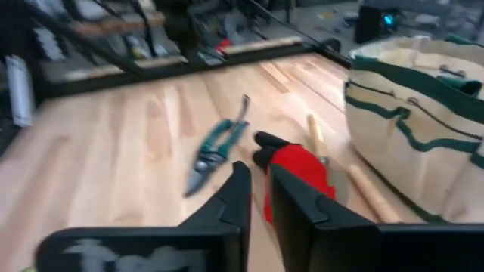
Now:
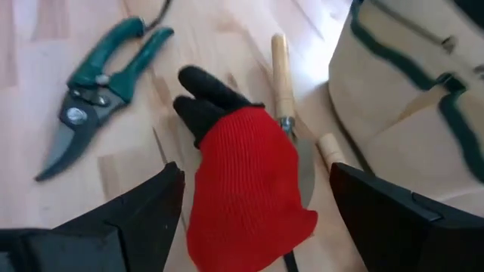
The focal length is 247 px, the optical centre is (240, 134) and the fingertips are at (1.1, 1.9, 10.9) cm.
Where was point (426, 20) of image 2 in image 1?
[378, 86]
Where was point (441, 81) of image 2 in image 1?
[396, 111]
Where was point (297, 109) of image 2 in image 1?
[331, 155]
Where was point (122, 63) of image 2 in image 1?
[222, 141]
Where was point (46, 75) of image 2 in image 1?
[185, 151]
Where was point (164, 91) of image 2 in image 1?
[245, 153]
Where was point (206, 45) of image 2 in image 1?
[268, 129]
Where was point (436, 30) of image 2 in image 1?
[384, 89]
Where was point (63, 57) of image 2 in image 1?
[192, 142]
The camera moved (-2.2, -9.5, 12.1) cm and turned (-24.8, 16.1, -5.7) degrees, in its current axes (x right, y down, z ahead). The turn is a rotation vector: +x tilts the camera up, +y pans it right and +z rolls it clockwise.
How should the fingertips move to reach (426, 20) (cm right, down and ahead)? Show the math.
Same point in image 1: (378, 86)
Lens distortion: small
Without the rotation = (378, 86) rotated by (24.8, -16.1, 5.7) degrees = (322, -17)
Parallax in x = 322 - 426 = -104 px
Pixels from centre = 322 - 240 = 82 px
Depth = (focal length * move right - pixels from centre * move ahead) / parallax = (247 * (-2.2) - 82 * 12.1) / (-104) = (-543.4 - 992.2) / (-104) = -1535.6 / (-104) = 14.8 cm
Right of the camera: about 11.3 cm
Down from the camera: about -7.0 cm
Offset = (right, down, depth) - fingertips = (11.3, -7.0, 14.8) - (1.1, 1.9, 10.9) = (10.2, -8.9, 3.9) cm
Between the fingers? no
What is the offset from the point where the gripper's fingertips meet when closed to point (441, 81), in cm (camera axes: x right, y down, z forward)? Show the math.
Same point in image 1: (396, 111)
Lens distortion: small
Without the rotation = (396, 111) rotated by (24.8, -16.1, 5.7) degrees = (330, 15)
Parallax in x = 330 - 441 = -111 px
Pixels from centre = 330 - 240 = 90 px
Depth = (focal length * move right - pixels from centre * move ahead) / parallax = (247 * (-2.2) - 90 * 12.1) / (-111) = (-543.4 - 1089) / (-111) = -1632.4 / (-111) = 14.7 cm
Right of the camera = (x - centre x) * depth / focal length = (441 - 240) * 14.7 / 247 = 12.0 cm
Down from the camera = (y - centre y) * depth / focal length = (81 - 134) * 14.7 / 247 = -3.2 cm
Offset = (right, down, depth) - fingertips = (12.0, -3.2, 14.7) - (1.1, 1.9, 10.9) = (10.9, -5.1, 3.8) cm
Between the fingers? no
